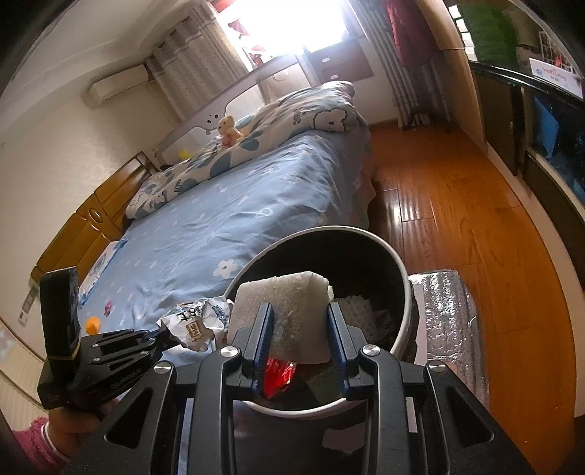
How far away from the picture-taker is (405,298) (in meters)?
0.157

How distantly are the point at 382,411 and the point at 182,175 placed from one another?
1526 mm

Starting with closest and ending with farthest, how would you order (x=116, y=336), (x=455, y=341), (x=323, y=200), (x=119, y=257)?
(x=116, y=336) < (x=455, y=341) < (x=323, y=200) < (x=119, y=257)

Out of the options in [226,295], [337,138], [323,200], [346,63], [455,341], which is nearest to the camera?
[226,295]

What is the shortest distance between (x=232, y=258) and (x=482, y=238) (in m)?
0.957

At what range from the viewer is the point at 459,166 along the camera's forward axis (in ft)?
3.485

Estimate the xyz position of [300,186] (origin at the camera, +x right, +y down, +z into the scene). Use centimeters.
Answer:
(1.0, -15.6, 53.8)

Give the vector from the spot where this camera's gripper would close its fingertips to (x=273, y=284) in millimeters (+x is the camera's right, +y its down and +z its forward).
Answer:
(-15, -16, 9)

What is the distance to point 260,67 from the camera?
1.151 m

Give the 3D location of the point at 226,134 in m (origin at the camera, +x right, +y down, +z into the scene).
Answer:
(-0.406, -0.673, 1.140)

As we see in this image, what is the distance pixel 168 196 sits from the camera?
1.344 m

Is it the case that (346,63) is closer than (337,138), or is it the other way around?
(337,138)

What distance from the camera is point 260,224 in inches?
17.20

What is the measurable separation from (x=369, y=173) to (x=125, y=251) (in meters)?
1.546

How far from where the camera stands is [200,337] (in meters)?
0.159

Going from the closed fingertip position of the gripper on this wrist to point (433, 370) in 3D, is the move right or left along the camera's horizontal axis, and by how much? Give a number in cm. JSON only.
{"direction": "right", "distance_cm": 4.9}

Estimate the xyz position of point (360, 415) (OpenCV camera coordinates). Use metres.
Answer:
(0.058, 0.148, 0.157)

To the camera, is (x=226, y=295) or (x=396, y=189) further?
(x=396, y=189)

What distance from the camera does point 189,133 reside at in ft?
5.534

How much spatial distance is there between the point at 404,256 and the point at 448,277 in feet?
1.252

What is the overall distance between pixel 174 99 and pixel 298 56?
6.246ft

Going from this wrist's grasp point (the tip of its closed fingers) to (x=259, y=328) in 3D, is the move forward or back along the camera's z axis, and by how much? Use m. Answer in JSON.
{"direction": "back", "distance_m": 0.031}

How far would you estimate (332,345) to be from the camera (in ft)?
0.313

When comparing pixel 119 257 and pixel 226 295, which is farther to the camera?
pixel 119 257

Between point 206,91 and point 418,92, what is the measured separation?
218.9 centimetres

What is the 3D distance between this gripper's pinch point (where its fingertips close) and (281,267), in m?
0.164

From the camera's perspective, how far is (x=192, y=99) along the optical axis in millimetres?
2023
